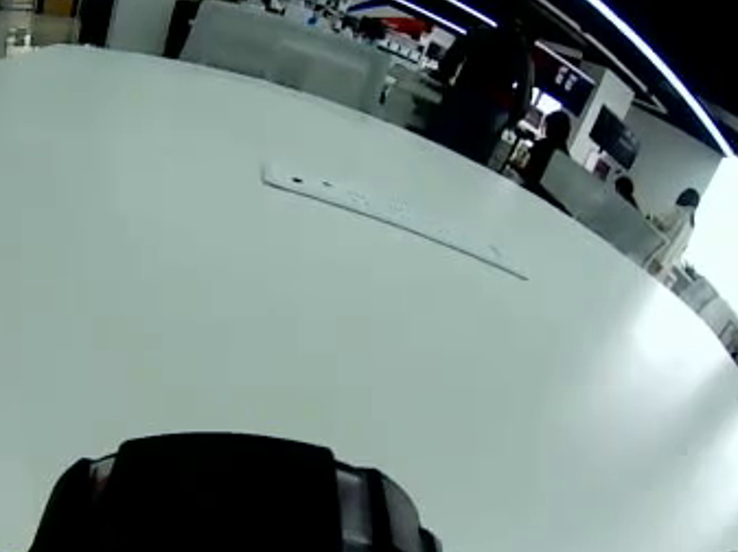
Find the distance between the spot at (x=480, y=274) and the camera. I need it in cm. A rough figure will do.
approx. 43 cm
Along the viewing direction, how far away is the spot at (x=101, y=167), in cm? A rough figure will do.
approx. 30 cm
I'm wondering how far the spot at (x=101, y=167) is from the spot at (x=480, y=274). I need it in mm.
approx. 336 mm
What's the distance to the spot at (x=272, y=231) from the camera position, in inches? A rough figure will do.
approx. 12 in
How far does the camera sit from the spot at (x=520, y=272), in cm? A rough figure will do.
approx. 49 cm
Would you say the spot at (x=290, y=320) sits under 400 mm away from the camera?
yep
